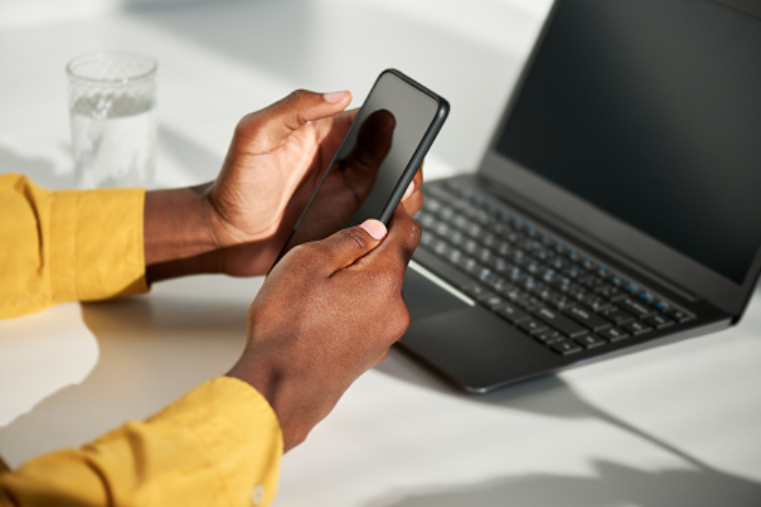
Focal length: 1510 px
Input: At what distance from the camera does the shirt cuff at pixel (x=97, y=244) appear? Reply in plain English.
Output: The distance between the lens and the shirt cuff at pixel (x=97, y=244) is 1.052 m.
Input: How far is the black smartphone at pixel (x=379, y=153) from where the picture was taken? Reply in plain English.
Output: The black smartphone at pixel (x=379, y=153) appears at a camera distance of 1.025 m.
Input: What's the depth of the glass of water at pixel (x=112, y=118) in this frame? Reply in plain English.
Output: From the viewpoint of this photo, the glass of water at pixel (x=112, y=118) is 1.188 m away.
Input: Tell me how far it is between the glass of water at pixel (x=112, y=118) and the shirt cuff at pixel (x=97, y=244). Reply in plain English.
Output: Going straight from the glass of water at pixel (x=112, y=118) to the shirt cuff at pixel (x=97, y=244) covers 0.170 m.
